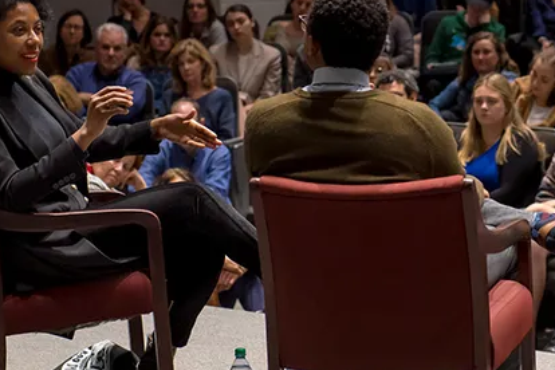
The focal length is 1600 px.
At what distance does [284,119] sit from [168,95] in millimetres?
5038

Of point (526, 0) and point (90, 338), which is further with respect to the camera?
point (526, 0)

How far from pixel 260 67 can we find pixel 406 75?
182 centimetres

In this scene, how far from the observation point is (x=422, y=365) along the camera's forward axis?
11.6ft

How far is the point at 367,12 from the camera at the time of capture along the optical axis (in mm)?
3560

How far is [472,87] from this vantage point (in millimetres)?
7918

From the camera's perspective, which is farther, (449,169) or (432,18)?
(432,18)

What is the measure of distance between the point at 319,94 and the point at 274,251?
37cm

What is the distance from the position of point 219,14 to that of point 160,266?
7.01 metres

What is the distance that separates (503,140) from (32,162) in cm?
252

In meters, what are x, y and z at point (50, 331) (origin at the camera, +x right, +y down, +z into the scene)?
(-0.59, 0.38, 4.26)

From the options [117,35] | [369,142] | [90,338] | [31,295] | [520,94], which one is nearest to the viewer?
[369,142]

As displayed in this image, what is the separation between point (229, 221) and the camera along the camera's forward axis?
420 centimetres

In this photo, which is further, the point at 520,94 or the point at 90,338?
the point at 520,94

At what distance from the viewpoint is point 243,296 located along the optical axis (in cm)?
658

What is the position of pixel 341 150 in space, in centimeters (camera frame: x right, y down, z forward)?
(14, -8, 352)

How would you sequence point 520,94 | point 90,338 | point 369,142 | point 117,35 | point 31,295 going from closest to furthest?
point 369,142 < point 31,295 < point 90,338 < point 520,94 < point 117,35

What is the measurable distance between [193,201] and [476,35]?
4014 mm

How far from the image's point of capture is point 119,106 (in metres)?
3.95

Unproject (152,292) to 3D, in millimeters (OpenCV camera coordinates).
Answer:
(-327, 282, 4248)

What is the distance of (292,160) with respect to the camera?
356 cm

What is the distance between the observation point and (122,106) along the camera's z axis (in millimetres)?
3960

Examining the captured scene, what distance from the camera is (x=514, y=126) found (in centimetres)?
626
